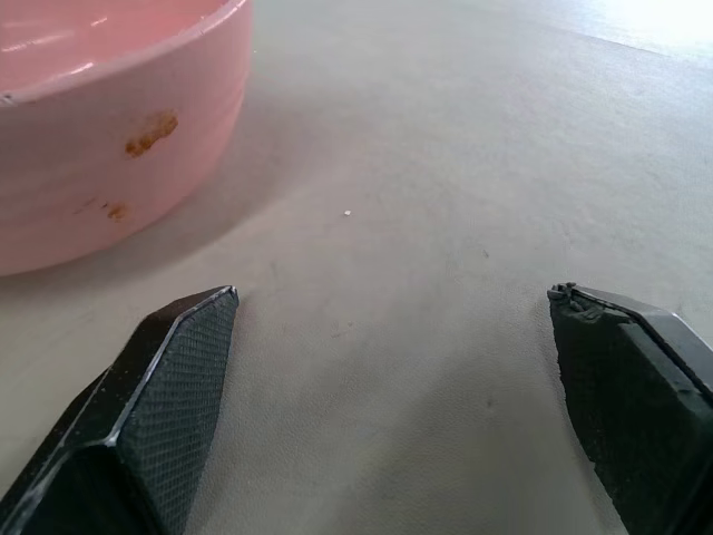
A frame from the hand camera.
Could you estimate how far the point at (x=513, y=120) is from the camera?
A) 12 inches
B) 7 inches
C) 4 inches
-> B) 7 inches
Is the point at (x=456, y=222) nearer than 11 inches to the camera or not?
A) Yes
B) No
-> A) Yes
Compute the norm of the vector from the point at (x=242, y=171) to the point at (x=456, y=222).
A) 5 inches
B) 3 inches
-> B) 3 inches
